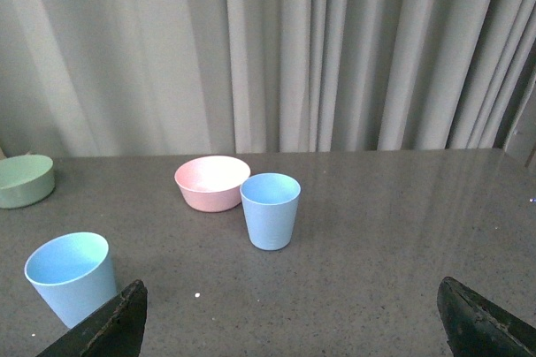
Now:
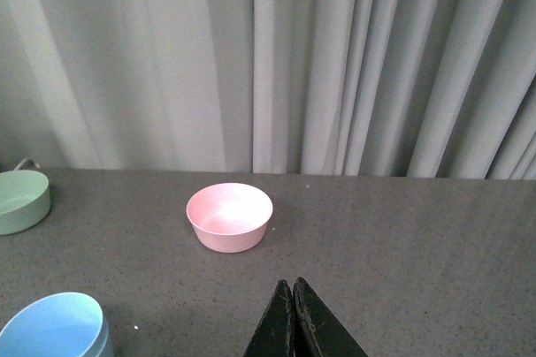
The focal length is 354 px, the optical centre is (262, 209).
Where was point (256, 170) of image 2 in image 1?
[238, 151]
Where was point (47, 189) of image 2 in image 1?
[52, 168]
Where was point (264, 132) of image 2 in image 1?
[244, 115]
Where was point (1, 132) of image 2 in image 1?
[8, 126]
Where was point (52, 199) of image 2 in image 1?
[56, 180]
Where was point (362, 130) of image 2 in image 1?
[329, 108]
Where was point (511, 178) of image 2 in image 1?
[468, 147]
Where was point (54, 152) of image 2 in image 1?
[56, 143]
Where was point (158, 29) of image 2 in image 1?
[146, 26]
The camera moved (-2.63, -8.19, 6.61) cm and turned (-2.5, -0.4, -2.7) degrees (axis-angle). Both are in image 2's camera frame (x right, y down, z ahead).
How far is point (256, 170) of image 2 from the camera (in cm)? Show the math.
Same point in image 1: (238, 151)
Lens distortion: small
Without the rotation = (238, 151) rotated by (2.5, 0.4, 2.7) degrees = (243, 134)
Shift in y = 134 - 170 = -36 px
Pixels from centre = 134 - 209 = -75 px
Depth = (focal length * move down - pixels from centre * move ahead) / shift = (354 * (-8.19) - (-75) * 6.61) / (-36) = (-2899.26 - (-495.75)) / (-36) = -2403.51 / (-36) = 66.8 cm
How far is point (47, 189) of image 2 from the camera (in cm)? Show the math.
Same point in image 1: (52, 168)
Lens distortion: small
Without the rotation = (52, 168) rotated by (2.5, 0.4, 2.7) degrees = (56, 143)
Shift in y = 143 - 189 = -46 px
Pixels from centre = 143 - 209 = -66 px
Depth = (focal length * move down - pixels from centre * move ahead) / shift = (354 * (-8.19) - (-66) * 6.61) / (-46) = (-2899.26 - (-436.26)) / (-46) = -2463 / (-46) = 53.5 cm
